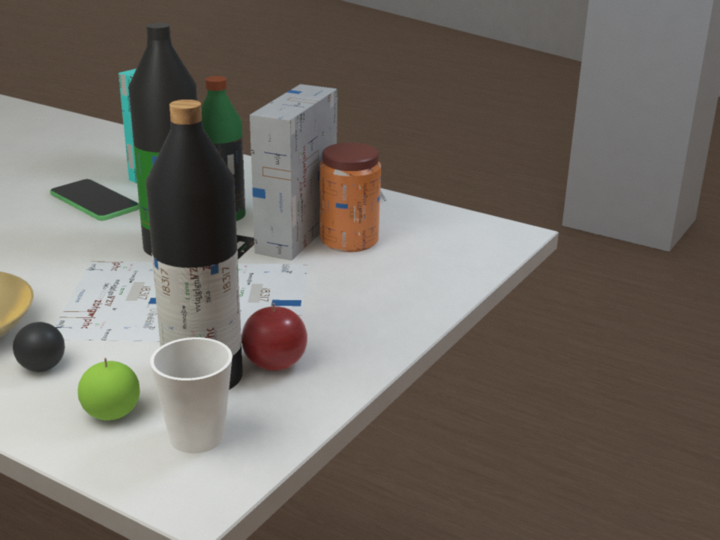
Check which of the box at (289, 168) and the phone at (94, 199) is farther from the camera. The phone.
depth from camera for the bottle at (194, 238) Roughly 0.96 meters.
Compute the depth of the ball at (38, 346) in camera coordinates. Roughly 1.05 meters.
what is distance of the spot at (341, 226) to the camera Roughly 1.35 meters.
